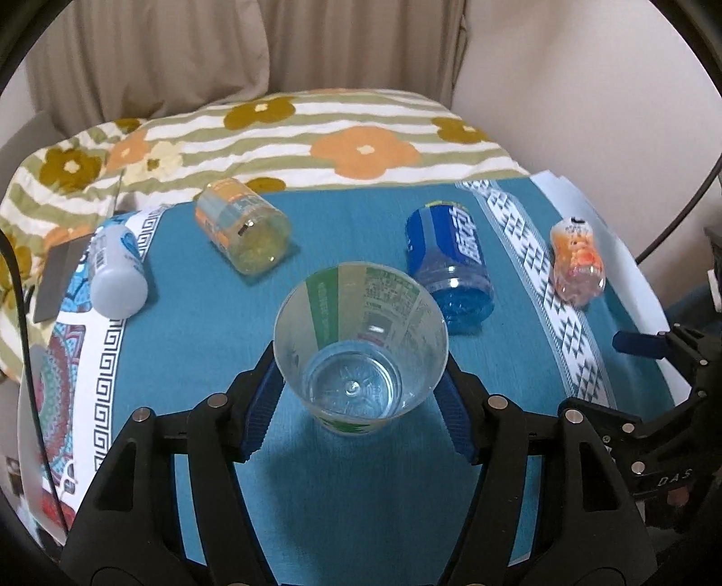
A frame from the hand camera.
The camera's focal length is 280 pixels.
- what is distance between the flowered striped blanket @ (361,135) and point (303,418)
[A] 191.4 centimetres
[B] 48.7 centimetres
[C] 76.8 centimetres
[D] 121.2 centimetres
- C
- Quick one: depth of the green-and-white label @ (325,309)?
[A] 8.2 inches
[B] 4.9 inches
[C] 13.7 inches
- B
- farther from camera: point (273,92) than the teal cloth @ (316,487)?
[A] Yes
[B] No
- A
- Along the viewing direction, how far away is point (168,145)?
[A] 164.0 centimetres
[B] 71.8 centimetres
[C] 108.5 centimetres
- B
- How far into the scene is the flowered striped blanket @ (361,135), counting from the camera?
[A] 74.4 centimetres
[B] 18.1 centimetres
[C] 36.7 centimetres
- A
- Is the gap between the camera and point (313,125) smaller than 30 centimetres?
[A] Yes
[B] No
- B
